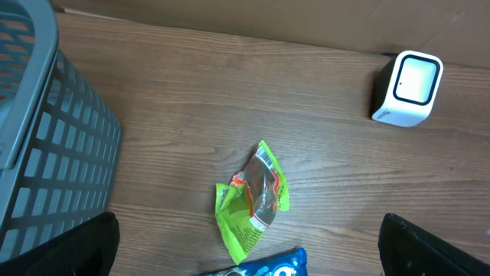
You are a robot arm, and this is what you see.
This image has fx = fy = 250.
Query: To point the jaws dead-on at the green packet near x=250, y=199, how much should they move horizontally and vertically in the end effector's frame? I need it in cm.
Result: 0.7 cm right / 19.6 cm down
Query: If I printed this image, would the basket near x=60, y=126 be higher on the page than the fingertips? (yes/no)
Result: yes
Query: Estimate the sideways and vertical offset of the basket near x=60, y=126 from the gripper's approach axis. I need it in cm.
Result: 20.3 cm left / 3.4 cm down
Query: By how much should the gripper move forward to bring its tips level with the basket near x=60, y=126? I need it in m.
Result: 0.176 m
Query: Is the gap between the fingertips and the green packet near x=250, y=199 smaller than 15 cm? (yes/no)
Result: no
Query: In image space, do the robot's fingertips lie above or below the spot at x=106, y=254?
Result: above
